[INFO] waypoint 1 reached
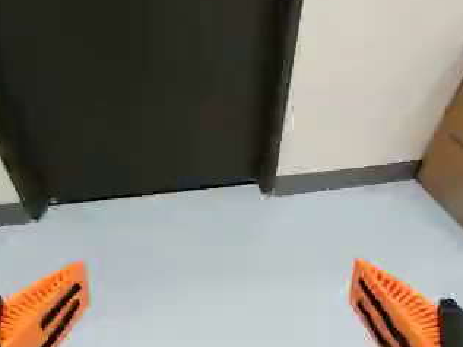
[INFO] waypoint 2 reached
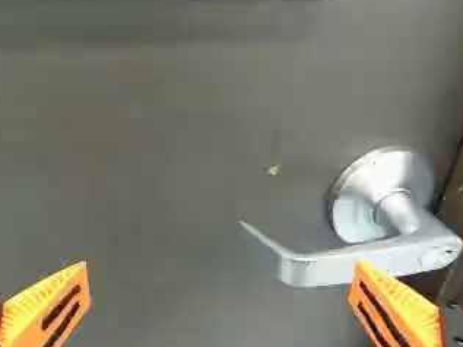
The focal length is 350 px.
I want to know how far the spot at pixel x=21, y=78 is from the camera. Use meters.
0.2
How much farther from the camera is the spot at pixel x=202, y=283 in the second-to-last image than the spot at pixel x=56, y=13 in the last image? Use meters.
0.9
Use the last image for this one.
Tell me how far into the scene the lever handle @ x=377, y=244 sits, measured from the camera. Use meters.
0.2
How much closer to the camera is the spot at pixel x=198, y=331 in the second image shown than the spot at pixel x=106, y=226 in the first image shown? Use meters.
0.9
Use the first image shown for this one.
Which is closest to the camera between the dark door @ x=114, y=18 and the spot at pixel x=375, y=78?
dark door @ x=114, y=18
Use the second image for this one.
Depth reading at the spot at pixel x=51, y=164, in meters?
0.2
